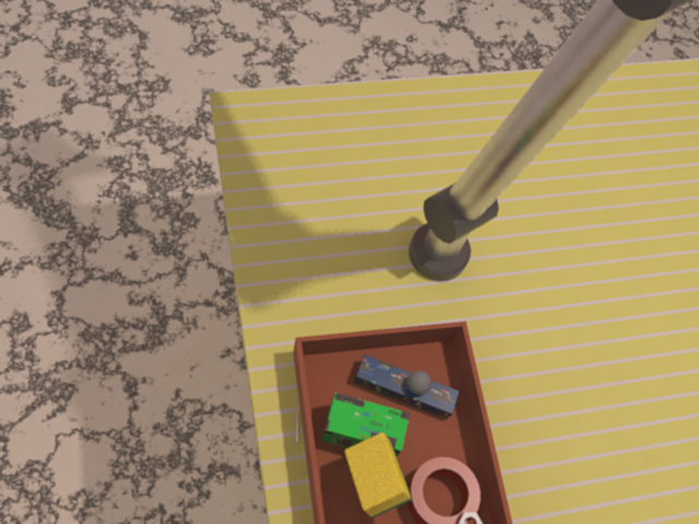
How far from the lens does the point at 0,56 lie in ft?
8.722

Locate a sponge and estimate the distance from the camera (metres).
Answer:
(377, 475), 1.182 metres

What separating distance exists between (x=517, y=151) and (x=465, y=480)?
0.540m

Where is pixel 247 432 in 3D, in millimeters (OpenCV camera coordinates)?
(-287, 480, 2193)

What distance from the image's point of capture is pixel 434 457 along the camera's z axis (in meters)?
1.322

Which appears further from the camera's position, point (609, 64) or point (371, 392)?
point (371, 392)

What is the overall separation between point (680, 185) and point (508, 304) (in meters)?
0.503

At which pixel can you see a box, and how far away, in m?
[400, 390], 1.331 m

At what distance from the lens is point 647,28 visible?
0.824 meters

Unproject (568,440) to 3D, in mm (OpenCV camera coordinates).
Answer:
(384, 313, 1369)

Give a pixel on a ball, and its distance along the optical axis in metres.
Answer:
(419, 382), 1.300 metres

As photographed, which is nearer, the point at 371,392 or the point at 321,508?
the point at 321,508

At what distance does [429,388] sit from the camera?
1.312 metres

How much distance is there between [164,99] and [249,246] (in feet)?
4.549

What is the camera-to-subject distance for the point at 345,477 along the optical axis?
4.226 ft

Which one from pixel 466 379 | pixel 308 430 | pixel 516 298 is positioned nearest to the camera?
pixel 308 430

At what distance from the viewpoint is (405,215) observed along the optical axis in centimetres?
153.3

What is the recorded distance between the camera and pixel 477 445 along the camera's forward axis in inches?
52.29

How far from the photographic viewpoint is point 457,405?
1368 millimetres

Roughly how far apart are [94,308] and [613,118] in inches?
59.92
